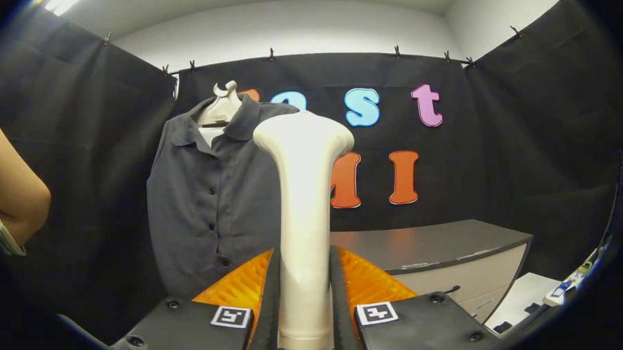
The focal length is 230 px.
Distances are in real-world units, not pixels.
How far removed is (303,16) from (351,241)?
229.6 cm

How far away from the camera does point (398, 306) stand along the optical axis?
2.76 inches

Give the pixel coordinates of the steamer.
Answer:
(304, 202)

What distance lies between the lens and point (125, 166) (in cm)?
88.0

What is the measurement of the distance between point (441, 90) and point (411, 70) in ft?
0.779

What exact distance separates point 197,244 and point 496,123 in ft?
5.183

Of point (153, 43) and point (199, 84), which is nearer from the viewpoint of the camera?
point (199, 84)

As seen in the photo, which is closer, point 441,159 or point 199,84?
point 441,159

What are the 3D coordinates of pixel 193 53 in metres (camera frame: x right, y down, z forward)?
(-1.158, -1.344, 1.689)

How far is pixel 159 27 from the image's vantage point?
1694mm

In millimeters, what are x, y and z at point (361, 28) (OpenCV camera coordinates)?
(505, -1606, 1712)

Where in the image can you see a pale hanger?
(222,102)

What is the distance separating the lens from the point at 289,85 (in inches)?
47.61

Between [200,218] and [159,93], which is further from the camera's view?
[159,93]

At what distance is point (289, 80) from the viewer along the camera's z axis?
1214 millimetres

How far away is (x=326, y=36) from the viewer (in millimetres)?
1708

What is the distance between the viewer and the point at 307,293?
0.366 ft

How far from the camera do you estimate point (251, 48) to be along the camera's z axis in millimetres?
1698

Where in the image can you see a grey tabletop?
[443,244]

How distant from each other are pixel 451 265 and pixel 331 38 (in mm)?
2121
